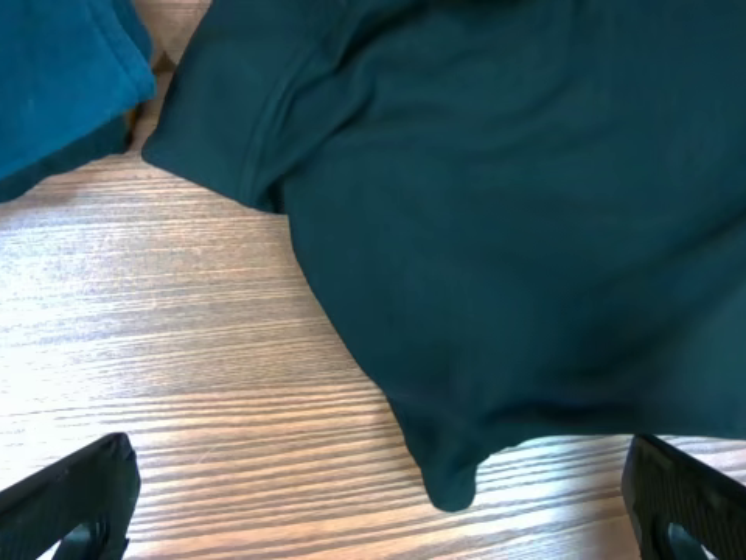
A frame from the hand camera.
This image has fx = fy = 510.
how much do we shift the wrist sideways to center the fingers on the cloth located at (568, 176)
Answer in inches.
Something like 5.1 in to the right.
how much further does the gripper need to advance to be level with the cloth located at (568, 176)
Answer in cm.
Looks like 27.9 cm.
